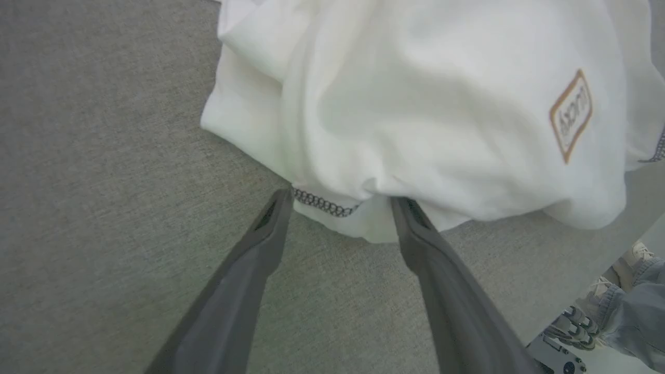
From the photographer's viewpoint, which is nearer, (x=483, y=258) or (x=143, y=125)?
(x=143, y=125)

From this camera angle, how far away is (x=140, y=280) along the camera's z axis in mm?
120

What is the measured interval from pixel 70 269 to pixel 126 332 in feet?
0.130

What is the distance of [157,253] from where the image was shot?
4.88 inches

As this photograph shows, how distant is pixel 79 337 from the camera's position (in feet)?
0.361

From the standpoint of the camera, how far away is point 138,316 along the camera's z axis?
118 mm

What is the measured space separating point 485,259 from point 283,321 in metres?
0.143

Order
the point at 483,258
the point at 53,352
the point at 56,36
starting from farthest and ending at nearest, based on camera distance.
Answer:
the point at 483,258 > the point at 56,36 > the point at 53,352

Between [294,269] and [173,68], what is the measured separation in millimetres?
130

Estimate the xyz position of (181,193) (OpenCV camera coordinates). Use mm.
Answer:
(-76, 8, 131)

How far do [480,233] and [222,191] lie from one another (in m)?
0.174

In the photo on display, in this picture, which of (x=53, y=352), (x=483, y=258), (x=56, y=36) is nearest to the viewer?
(x=53, y=352)

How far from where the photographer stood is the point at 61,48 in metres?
0.129

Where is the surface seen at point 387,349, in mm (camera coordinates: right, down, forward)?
(34, 102, 148)

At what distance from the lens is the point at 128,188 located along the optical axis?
0.412 ft

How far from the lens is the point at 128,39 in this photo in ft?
0.449

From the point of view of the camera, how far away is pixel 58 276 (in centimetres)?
11.3

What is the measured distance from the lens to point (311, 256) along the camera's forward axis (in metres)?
0.147

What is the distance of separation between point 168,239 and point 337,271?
91mm

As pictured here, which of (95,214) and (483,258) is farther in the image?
(483,258)

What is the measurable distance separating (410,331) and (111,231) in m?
0.171

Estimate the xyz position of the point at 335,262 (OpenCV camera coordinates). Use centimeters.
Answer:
(0.3, 5.0, 15.0)

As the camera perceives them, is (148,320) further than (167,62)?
No
